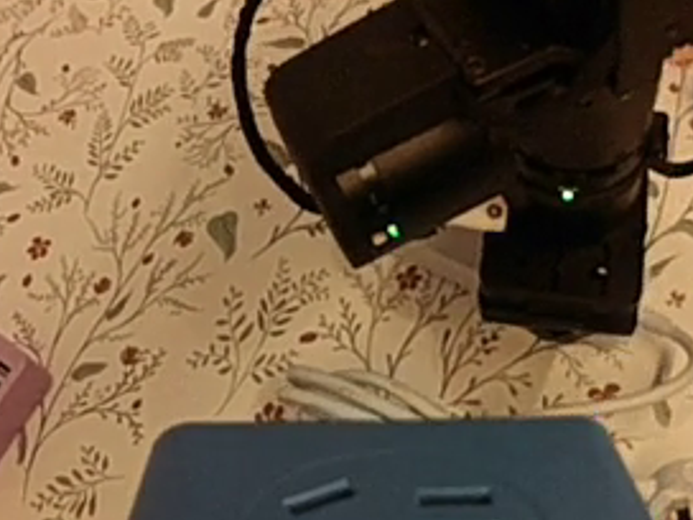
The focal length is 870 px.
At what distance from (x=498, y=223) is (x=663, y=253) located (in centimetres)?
9.2

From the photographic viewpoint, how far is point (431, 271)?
46.5 centimetres

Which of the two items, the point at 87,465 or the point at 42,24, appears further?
the point at 42,24

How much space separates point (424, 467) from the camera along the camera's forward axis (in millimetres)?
95

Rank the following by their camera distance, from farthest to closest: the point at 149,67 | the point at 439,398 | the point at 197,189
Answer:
the point at 149,67 > the point at 197,189 > the point at 439,398

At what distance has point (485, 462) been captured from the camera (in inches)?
3.75

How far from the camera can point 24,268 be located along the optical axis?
52.2 centimetres

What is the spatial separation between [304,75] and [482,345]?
22.9 cm

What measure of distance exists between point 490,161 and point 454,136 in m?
0.016

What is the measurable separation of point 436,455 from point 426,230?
6.81 inches

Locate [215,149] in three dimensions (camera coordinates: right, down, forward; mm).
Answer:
(-82, -70, 539)

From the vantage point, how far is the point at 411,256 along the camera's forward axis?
0.474 meters

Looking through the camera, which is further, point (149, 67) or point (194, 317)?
point (149, 67)

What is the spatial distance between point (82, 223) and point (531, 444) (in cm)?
47.3

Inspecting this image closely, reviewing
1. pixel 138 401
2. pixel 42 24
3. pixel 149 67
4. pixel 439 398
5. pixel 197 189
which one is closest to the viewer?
pixel 439 398

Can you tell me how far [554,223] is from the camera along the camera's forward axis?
329 millimetres

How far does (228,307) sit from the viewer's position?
1.569ft

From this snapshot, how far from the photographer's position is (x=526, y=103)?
0.821ft

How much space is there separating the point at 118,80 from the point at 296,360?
0.265 metres

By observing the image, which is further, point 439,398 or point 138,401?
point 138,401

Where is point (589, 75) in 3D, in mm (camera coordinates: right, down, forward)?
(68, -53, 237)

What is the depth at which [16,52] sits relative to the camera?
2.086 feet

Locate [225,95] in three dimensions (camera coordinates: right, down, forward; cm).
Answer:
(-7.9, -10.8, 56.2)
